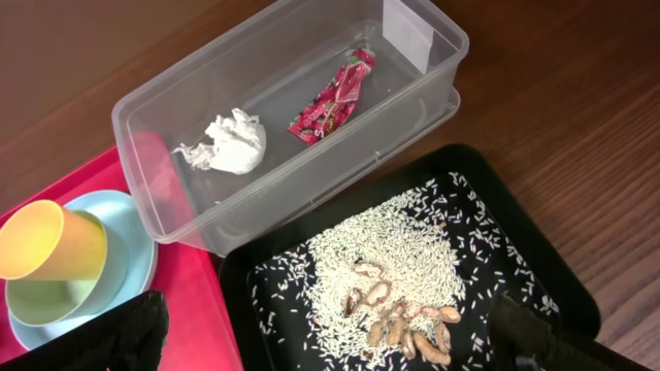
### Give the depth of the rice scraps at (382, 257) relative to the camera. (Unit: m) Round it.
around 0.32 m

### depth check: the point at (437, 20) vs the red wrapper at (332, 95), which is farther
the red wrapper at (332, 95)

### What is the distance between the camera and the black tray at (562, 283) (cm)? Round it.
around 26 cm

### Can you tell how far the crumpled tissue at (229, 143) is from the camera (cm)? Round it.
around 36 cm

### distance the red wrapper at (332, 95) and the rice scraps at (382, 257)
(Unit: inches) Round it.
around 8 in

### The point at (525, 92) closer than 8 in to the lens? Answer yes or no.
no

